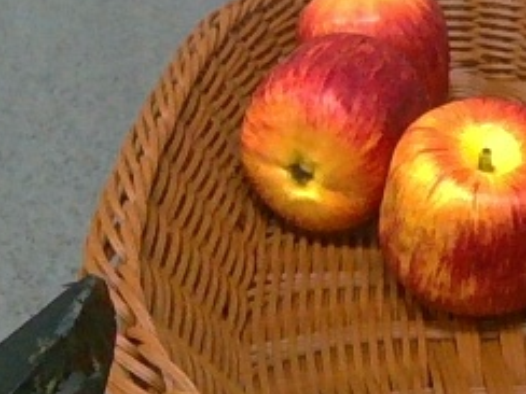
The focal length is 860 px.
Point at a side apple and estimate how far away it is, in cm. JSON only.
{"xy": [328, 113], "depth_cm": 29.8}
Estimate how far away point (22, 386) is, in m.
0.078
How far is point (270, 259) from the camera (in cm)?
31.3
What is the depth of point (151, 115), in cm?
30.2
